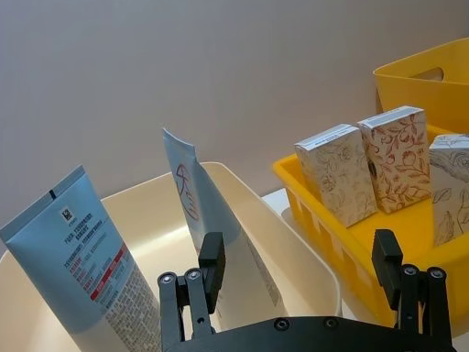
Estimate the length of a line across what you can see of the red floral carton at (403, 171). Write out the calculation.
True span ~ 10.3 cm
Edges: (389, 111), (411, 204)
Apparent span = sqrt((411 - 389)**2 + (204 - 111)**2) = 96 px
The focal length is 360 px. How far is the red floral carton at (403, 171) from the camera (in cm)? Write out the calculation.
Distance = focal length * true span / apparent span = 360 * 10.3 / 96 = 38.6 cm
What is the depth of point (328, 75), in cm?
50.0
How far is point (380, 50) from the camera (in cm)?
51.7
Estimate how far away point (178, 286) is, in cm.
15.3
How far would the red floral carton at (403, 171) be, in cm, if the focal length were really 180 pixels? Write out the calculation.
Distance = focal length * true span / apparent span = 180 * 10.3 / 96 = 19.3 cm
